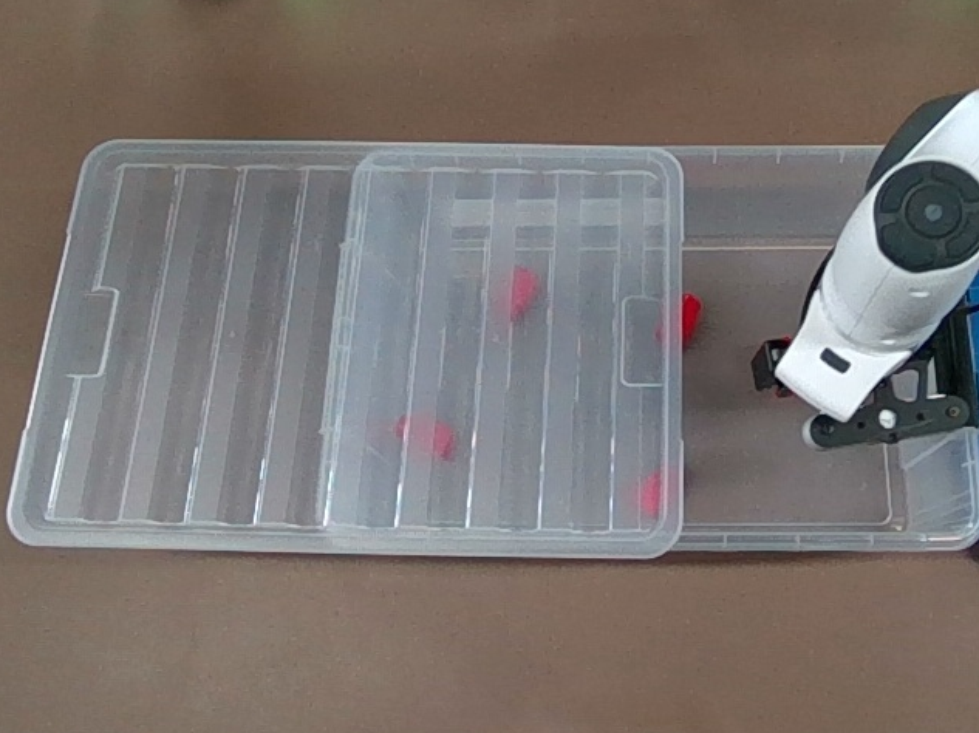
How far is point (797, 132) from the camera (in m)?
1.216
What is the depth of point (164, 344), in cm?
92.6
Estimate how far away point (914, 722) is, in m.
0.986
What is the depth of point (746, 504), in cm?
106.1
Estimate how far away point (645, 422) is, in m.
0.891
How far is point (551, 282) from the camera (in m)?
0.955
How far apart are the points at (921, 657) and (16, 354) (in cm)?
103.9
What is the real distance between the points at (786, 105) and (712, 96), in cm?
9.2
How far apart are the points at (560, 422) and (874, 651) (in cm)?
40.9
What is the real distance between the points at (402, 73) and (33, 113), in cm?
46.1
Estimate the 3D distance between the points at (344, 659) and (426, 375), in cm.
32.7
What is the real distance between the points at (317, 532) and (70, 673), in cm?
37.4
